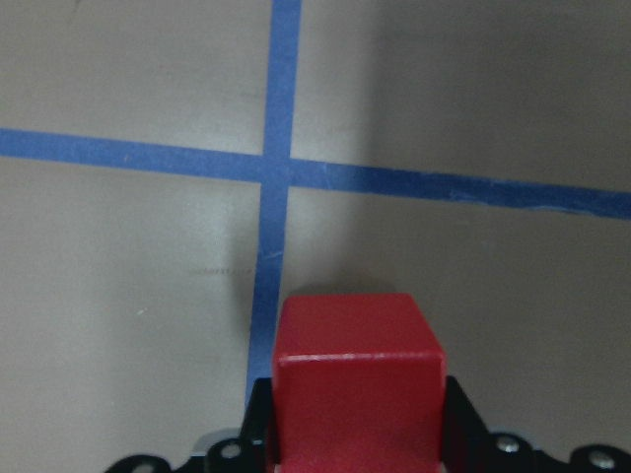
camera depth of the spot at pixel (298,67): 15 cm.
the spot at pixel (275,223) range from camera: 17 cm.
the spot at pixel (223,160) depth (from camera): 16 cm.
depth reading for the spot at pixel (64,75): 15 cm.
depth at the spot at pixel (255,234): 17 cm.
